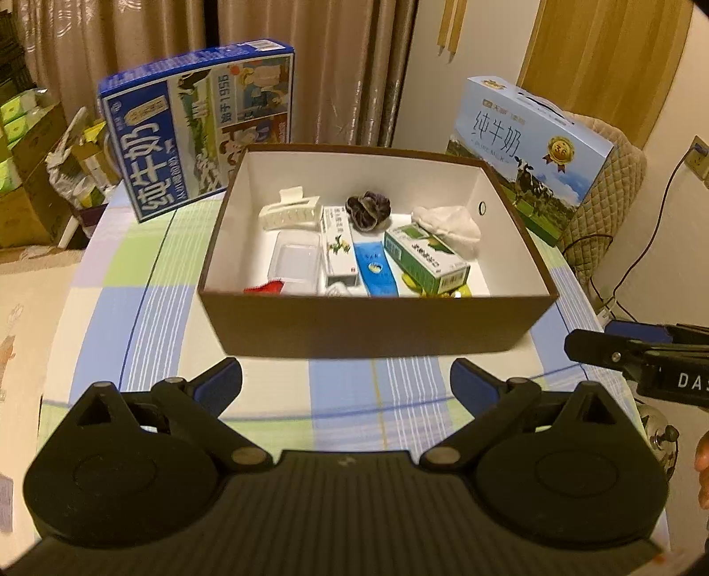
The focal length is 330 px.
> Checking: how far is the spot at pixel [278, 202] from my camera right now? Round it. Reply in plain English.
The distance from the camera to the spot at pixel [278, 202] comes out to 47 cm.
> Checking: how far is the spot at pixel [384, 85] from my camera right now? Round it. Reply in plain English.
The distance from the camera to the spot at pixel [384, 85] comes out to 118 cm.
> Checking: how far is the spot at pixel [578, 192] from my camera right now? Round it. Reply in plain English.
The distance from the camera to the spot at pixel [578, 192] comes out to 42 cm.
> Checking: how far is the spot at pixel [527, 268] from my camera right now? Round it. Reply in plain English.
The distance from the camera to the spot at pixel [527, 268] comes out to 34 cm.
> Checking: how far is the spot at pixel [251, 437] from my camera right now? Round it. Reply in plain English.
The distance from the camera to the spot at pixel [251, 437] comes out to 29 cm.
